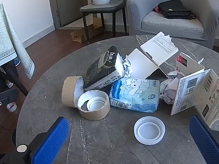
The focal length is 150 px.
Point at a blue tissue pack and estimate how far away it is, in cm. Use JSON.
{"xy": [136, 94], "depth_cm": 23.0}
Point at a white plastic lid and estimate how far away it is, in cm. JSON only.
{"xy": [149, 130], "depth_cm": 18.7}
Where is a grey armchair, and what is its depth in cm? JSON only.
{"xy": [173, 26], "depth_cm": 102.0}
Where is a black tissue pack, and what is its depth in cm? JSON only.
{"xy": [102, 69], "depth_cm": 22.8}
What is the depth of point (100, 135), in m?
0.186
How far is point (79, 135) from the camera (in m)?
0.185
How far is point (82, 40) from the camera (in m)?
1.691
